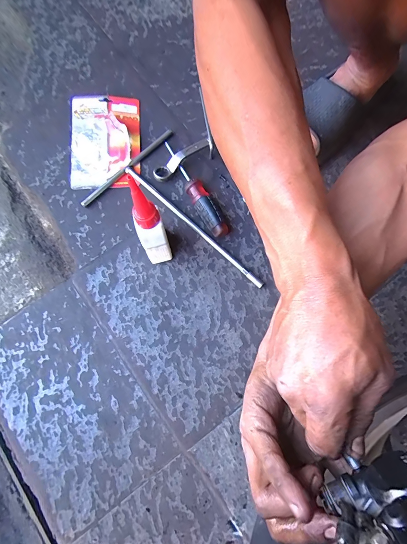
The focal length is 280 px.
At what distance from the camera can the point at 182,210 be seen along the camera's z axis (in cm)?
45.9

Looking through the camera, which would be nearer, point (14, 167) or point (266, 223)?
point (266, 223)

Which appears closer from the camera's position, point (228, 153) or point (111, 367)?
point (228, 153)

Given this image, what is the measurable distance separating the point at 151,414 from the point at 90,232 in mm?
286

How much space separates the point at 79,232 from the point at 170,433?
12.84 inches

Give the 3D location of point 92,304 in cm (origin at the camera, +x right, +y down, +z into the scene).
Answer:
(-16.6, 4.9, 42.2)

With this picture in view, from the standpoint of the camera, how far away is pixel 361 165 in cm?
26.4

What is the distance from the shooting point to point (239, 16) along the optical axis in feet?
0.636

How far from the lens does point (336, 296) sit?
194 millimetres

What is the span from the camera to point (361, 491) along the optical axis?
0.175 m

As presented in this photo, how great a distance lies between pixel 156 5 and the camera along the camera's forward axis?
1.782ft

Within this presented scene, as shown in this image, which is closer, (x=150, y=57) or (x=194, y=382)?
(x=194, y=382)

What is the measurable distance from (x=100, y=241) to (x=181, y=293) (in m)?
0.153

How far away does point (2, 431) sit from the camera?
0.401 meters

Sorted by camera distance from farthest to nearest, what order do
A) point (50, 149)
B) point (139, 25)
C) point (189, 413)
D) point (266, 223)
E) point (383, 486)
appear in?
point (139, 25), point (50, 149), point (189, 413), point (266, 223), point (383, 486)

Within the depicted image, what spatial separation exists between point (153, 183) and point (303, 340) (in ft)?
1.220

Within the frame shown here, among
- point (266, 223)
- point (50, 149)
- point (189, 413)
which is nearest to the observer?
point (266, 223)

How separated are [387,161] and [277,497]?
0.930 feet

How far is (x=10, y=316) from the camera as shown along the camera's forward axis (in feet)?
1.414

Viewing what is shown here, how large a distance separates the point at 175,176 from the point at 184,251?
0.415 ft

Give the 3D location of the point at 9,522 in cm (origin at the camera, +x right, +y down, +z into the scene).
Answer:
(-26.9, 34.7, 39.3)

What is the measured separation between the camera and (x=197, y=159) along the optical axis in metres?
0.474

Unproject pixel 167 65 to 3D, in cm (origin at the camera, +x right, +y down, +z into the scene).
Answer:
(-6.6, -37.6, 51.6)
